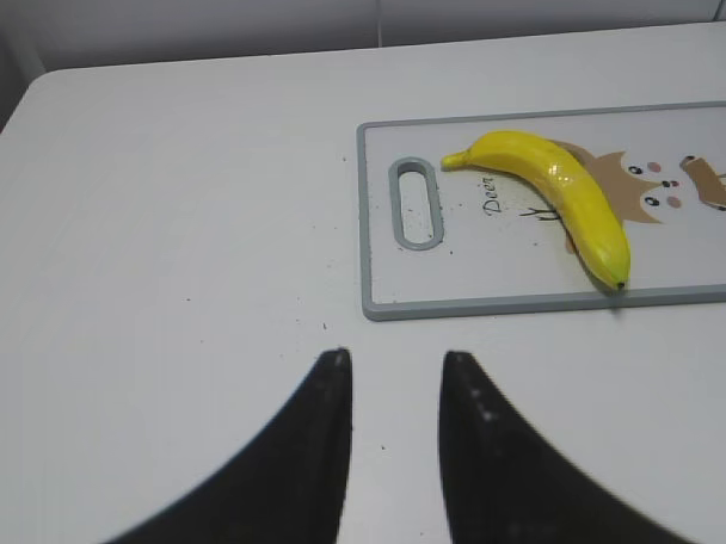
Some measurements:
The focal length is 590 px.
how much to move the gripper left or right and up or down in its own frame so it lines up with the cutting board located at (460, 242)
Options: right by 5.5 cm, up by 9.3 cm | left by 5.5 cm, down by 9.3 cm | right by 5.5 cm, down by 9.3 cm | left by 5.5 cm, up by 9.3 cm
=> right by 5.5 cm, down by 9.3 cm
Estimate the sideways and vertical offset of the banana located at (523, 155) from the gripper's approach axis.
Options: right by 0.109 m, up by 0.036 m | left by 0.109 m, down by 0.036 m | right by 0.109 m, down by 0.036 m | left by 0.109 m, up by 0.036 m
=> right by 0.109 m, down by 0.036 m
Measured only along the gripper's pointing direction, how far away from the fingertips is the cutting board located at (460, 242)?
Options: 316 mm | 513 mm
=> 316 mm
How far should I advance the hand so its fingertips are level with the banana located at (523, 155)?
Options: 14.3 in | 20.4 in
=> 14.3 in
